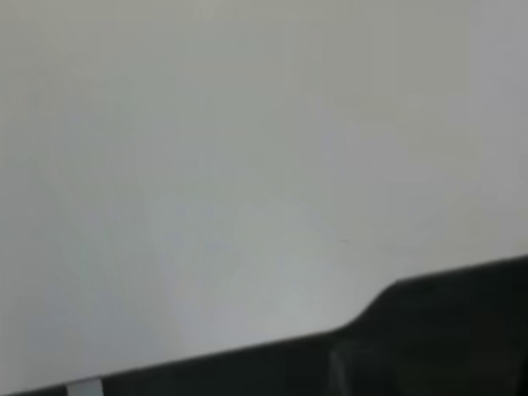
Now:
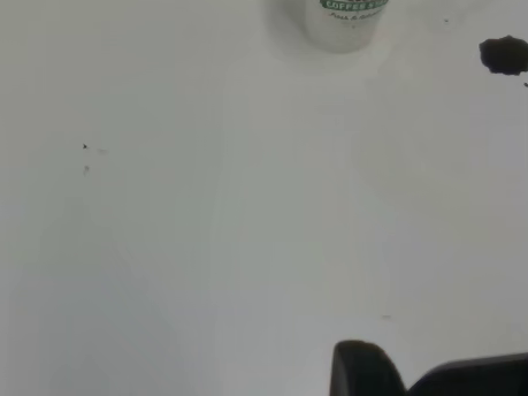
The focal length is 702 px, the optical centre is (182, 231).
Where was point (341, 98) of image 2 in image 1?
[290, 7]
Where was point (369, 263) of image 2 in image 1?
[326, 180]
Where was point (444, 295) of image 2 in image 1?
[398, 205]
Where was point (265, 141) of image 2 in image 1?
[216, 60]
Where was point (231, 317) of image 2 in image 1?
[197, 246]
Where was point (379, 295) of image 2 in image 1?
[336, 211]
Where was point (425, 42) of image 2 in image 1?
out of view
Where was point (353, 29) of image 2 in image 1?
out of view
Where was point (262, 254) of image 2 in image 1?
[222, 181]
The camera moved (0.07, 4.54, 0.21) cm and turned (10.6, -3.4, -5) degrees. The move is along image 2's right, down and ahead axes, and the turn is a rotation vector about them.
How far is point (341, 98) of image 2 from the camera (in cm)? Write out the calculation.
Same point in image 1: (290, 7)
Lens distortion: small
With the camera's turn undone = (290, 7) rotated by (-10.6, 3.4, 5) degrees = (341, 153)
Disparity in y = 153 − 98 = 55 px
Pixels from centre = 153 − 231 = -78 px
Depth = (focal length × move down − pixels from centre × move ahead) ÷ disparity = (702 × 4.54 − (-78) × 0.21) ÷ 55 = (3187.08 − (-16.38)) ÷ 55 = 3203.46 ÷ 55 = 58.2 cm
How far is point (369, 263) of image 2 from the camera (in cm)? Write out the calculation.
Same point in image 1: (326, 180)
Lens distortion: small
With the camera's turn undone = (326, 180) rotated by (-10.6, 3.4, 5) degrees = (369, 325)
Disparity in y = 325 − 263 = 62 px
Pixels from centre = 325 − 231 = 94 px
Depth = (focal length × move down − pixels from centre × move ahead) ÷ disparity = (702 × 4.54 − 94 × 0.21) ÷ 62 = (3187.08 − 19.74) ÷ 62 = 3167.34 ÷ 62 = 51.1 cm
